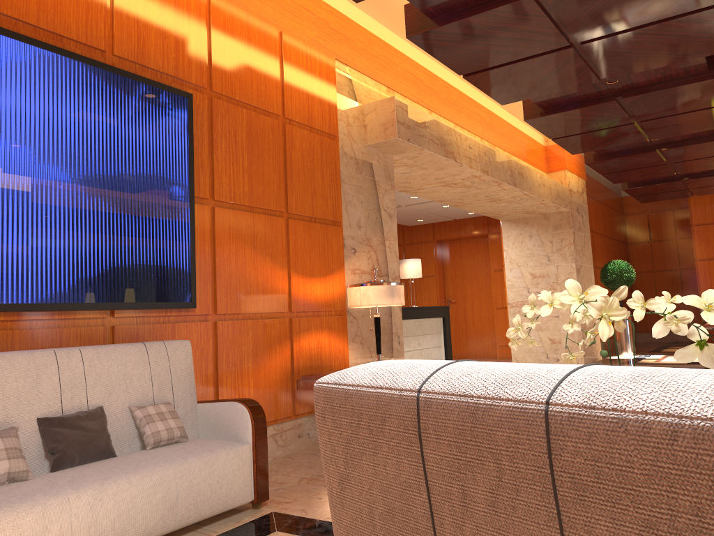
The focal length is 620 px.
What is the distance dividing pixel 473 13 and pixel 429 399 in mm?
4678

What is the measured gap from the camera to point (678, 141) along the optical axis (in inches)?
359

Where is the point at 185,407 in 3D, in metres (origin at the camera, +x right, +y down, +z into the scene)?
(-0.99, 0.94, 3.54)

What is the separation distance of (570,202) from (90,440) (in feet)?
32.4

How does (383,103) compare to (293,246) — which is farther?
(383,103)

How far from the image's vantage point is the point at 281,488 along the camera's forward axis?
12.4ft

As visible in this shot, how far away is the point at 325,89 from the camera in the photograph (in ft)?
18.5

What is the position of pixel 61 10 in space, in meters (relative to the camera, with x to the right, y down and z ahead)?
(-1.69, -1.32, 3.52)

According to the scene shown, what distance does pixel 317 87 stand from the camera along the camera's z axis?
18.2 feet

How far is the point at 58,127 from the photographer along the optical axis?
11.1 ft

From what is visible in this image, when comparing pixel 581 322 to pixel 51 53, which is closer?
pixel 581 322

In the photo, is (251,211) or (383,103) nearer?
(251,211)

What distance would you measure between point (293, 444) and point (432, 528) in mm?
4477

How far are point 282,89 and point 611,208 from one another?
1276 cm

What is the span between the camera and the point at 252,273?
4.59m

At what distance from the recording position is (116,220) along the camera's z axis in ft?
11.9

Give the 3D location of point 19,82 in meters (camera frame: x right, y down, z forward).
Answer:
(-1.76, -0.84, 3.22)

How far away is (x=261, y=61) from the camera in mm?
4937

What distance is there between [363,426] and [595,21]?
510 cm

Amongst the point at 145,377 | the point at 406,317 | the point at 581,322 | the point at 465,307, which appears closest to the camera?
the point at 581,322

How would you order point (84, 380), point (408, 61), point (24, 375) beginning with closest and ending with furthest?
point (24, 375) → point (84, 380) → point (408, 61)

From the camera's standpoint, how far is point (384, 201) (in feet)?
21.0

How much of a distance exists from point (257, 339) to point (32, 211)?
1870mm
